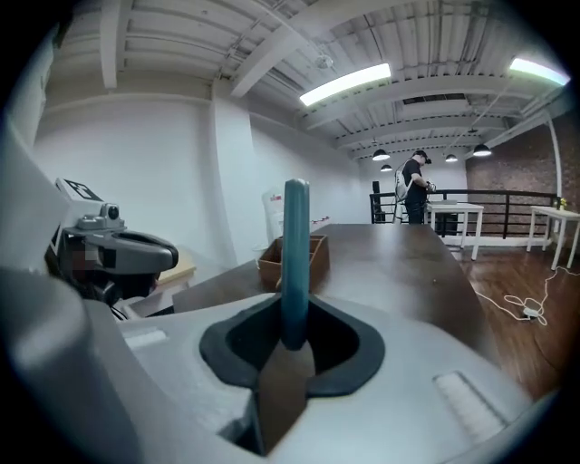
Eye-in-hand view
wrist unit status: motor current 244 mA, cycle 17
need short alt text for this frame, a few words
Fisheye gripper view of a loft-style workspace
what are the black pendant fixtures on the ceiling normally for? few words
lighting the room
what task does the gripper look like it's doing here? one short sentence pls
It seems to be handling a slim blue-grey object at a dark tabletop.
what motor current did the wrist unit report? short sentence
The reported motor current is 244 mA.
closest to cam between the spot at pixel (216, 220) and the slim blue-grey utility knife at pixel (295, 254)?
Looks like the slim blue-grey utility knife at pixel (295, 254).
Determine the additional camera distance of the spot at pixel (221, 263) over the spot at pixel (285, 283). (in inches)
The spot at pixel (221, 263) sits 62.2 in further back.
